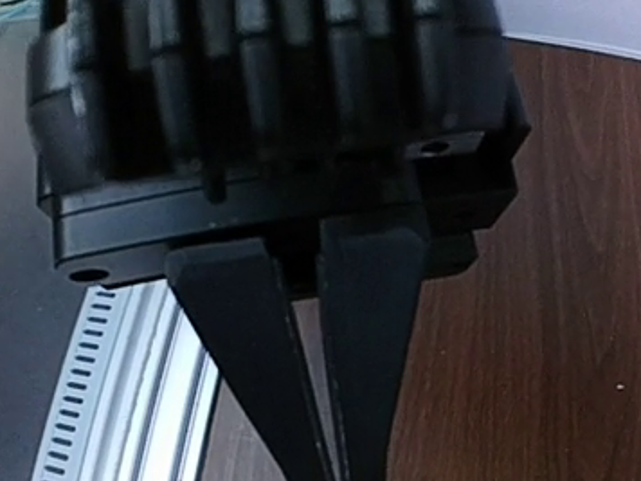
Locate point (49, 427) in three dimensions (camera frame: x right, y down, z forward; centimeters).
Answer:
(-20.8, 13.4, 41.7)

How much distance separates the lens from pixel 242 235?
0.361ft

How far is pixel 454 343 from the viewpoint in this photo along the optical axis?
424mm

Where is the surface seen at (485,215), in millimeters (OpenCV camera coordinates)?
(40, -6, 144)

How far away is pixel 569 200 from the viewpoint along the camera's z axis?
0.480 metres

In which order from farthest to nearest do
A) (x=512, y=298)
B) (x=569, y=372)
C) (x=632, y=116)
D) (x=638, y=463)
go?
(x=632, y=116) → (x=512, y=298) → (x=569, y=372) → (x=638, y=463)

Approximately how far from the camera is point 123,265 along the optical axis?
4.49 inches

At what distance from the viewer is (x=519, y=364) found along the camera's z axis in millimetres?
411

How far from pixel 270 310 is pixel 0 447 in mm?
413

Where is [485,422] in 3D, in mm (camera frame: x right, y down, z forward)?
(111, 123, 392)

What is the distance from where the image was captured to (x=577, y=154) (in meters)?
0.506

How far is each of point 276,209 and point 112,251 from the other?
3.1 cm

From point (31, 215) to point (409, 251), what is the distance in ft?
1.652

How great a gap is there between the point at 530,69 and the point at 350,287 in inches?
20.95

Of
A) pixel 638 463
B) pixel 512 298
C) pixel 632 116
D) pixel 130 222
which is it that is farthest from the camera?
pixel 632 116

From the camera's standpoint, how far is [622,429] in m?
0.376

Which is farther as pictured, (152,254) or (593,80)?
(593,80)

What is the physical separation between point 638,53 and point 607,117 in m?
0.146

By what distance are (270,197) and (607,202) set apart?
445 millimetres

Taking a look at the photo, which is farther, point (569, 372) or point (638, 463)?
point (569, 372)

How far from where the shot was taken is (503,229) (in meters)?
0.470

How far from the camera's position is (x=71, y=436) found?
1.353 ft

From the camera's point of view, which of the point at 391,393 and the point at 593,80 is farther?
the point at 593,80
